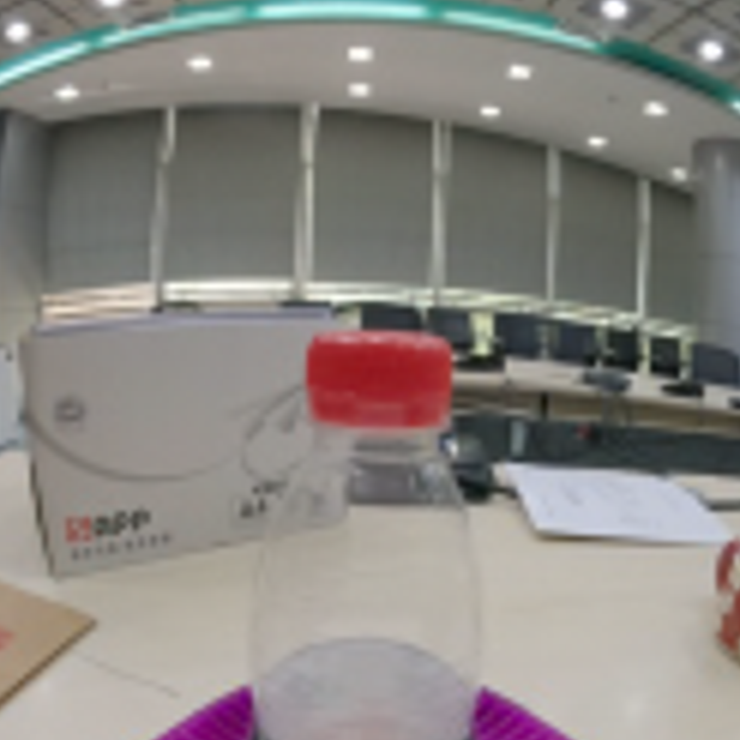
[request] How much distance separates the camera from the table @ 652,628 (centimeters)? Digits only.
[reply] 34.9
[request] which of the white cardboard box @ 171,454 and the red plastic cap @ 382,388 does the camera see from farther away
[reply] white cardboard box
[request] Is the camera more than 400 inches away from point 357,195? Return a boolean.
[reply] False
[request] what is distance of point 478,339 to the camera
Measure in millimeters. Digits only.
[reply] 5265
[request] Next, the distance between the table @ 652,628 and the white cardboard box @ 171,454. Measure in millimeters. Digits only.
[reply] 442
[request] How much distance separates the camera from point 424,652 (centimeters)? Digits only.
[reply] 10.0
